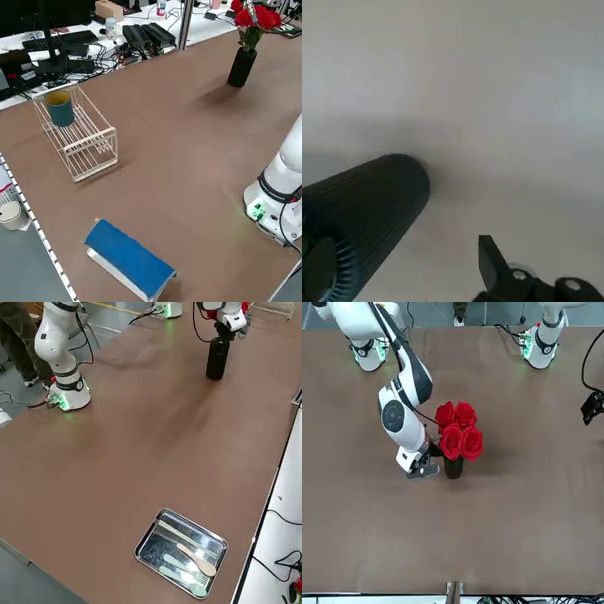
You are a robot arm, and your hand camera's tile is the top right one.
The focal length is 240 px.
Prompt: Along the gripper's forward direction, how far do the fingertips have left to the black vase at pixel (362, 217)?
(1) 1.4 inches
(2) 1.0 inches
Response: (1)

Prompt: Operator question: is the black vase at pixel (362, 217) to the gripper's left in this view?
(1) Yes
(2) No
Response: (1)

